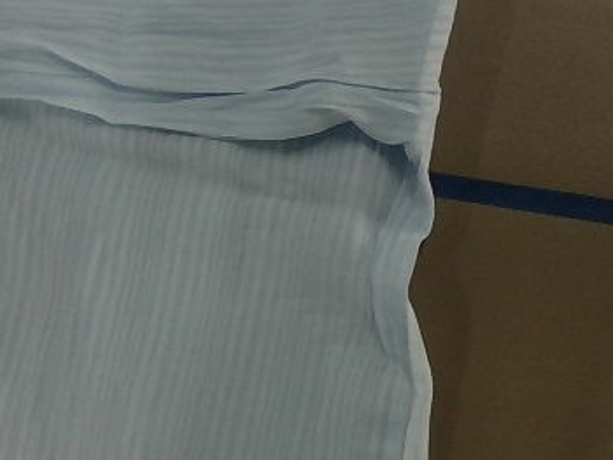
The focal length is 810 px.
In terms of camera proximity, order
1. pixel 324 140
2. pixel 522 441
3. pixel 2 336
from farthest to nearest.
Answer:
pixel 2 336, pixel 324 140, pixel 522 441

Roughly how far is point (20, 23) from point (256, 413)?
19.0 cm

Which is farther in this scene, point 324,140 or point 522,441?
point 324,140

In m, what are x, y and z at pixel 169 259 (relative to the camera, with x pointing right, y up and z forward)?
(-0.055, -0.012, 0.335)

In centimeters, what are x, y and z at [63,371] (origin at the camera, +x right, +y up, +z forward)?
(-9.7, -5.7, 33.8)

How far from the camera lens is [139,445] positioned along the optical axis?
1.084ft

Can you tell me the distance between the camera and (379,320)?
0.31 metres

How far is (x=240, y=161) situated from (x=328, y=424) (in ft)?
0.36

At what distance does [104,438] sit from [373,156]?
15.5 centimetres

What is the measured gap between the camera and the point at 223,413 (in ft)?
1.07

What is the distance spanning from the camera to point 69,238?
0.34 m

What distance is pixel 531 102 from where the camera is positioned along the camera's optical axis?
0.31 meters

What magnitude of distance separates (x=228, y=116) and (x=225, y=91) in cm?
1.0

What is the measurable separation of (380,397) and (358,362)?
0.02m

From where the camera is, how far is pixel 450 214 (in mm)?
316

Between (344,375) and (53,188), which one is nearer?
(344,375)

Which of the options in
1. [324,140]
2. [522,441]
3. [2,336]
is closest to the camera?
[522,441]

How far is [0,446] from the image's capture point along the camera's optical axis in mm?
340

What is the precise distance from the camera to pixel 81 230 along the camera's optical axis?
0.34 metres

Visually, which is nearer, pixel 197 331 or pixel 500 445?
pixel 500 445

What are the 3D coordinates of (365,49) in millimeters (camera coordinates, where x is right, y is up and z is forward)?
(23, 71, 316)

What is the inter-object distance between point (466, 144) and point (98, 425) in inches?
7.27

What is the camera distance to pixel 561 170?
0.31 meters
